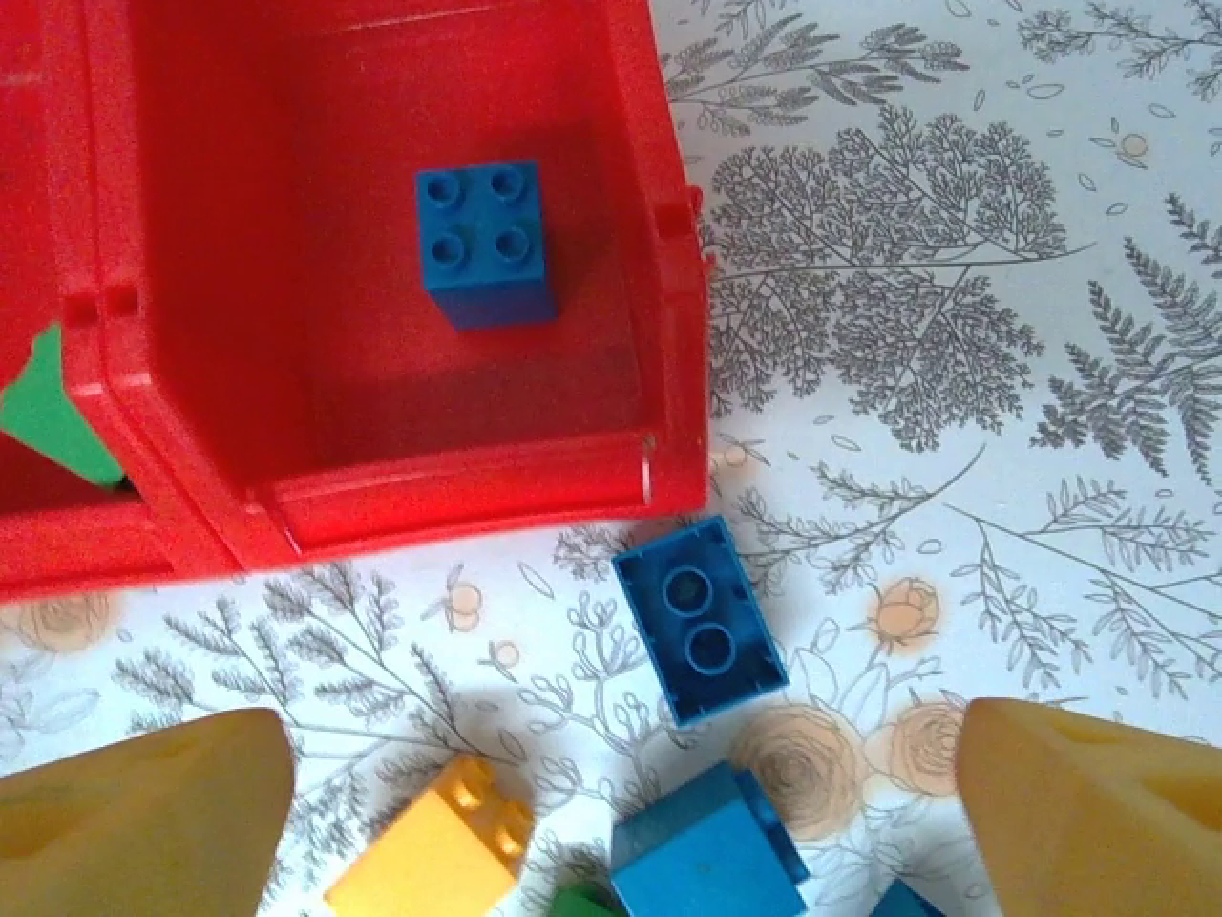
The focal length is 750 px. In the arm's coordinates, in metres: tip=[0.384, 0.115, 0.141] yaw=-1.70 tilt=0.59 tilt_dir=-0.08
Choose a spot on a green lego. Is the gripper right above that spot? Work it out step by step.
Green lego: pixel (41, 419)
Going straight down, the gripper lands at: (636, 644)
Offset right in the image ≈ -0.154 m
Offset up in the image ≈ 0.062 m
Image right, in the arm's axes = (cos(yaw), sin(yaw)) = (cos(-1.70), sin(-1.70)) = (-0.129, -0.992)
Image up, in the arm's axes = (-sin(yaw), cos(yaw)) = (0.992, -0.129)
Move = offset right × image right + offset up × image up = -0.154 × (-0.129, -0.992) + 0.062 × (0.992, -0.129) = (0.081, 0.145) m
Goal = tip + move = (0.384, 0.115) + (0.081, 0.145) = (0.465, 0.260) m
Length of the move = √(0.081² + 0.145²) = 0.166 m
Lined up (within 0.02 m)? 0.166 ≥ 0.02, so no
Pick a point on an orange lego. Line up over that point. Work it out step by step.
Orange lego: pixel (447, 860)
Going straight down, the gripper lands at: (636, 644)
Offset right in the image ≈ -0.046 m
Offset up in the image ≈ -0.049 m
Image right, in the arm's axes = (cos(yaw), sin(yaw)) = (cos(-1.70), sin(-1.70)) = (-0.129, -0.992)
Image up, in the arm's axes = (-sin(yaw), cos(yaw)) = (0.992, -0.129)
Move = offset right × image right + offset up × image up = -0.046 × (-0.129, -0.992) + (-0.049) × (0.992, -0.129) = (-0.043, 0.052) m
Goal = tip + move = (0.384, 0.115) + (-0.043, 0.052) = (0.341, 0.167) m
Length of the move = √((-0.043)² + 0.052²) = 0.067 m
Lined up already (within 0.02 m)? 0.067 ≥ 0.02, so no
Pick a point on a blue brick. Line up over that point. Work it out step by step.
Blue brick: pixel (684, 583)
Going straight down, the gripper lands at: (636, 644)
Offset right in the image ≈ 0.014 m
Offset up in the image ≈ 0.017 m
Image right, in the arm's axes = (cos(yaw), sin(yaw)) = (cos(-1.70), sin(-1.70)) = (-0.129, -0.992)
Image up, in the arm's axes = (-sin(yaw), cos(yaw)) = (0.992, -0.129)
Move = offset right × image right + offset up × image up = 0.014 × (-0.129, -0.992) + 0.017 × (0.992, -0.129) = (0.015, -0.016) m
Goal = tip + move = (0.384, 0.115) + (0.015, -0.016) = (0.399, 0.099) m
Length of the move = √(0.015² + (-0.016)²) = 0.022 m
Lined up already (within 0.02 m)? 0.022 ≥ 0.02, so no
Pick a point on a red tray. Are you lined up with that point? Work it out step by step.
Red tray: pixel (294, 411)
Going straight down, the gripper lands at: (636, 644)
Offset right in the image ≈ -0.094 m
Offset up in the image ≈ 0.066 m
Image right, in the arm's axes = (cos(yaw), sin(yaw)) = (cos(-1.70), sin(-1.70)) = (-0.129, -0.992)
Image up, in the arm's axes = (-sin(yaw), cos(yaw)) = (0.992, -0.129)
Move = offset right × image right + offset up × image up = -0.094 × (-0.129, -0.992) + 0.066 × (0.992, -0.129) = (0.078, 0.085) m
Goal = tip + move = (0.384, 0.115) + (0.078, 0.085) = (0.462, 0.200) m
Length of the move = √(0.078² + 0.085²) = 0.115 m
Lined up (within 0.02 m)? 0.115 ≥ 0.02, so no
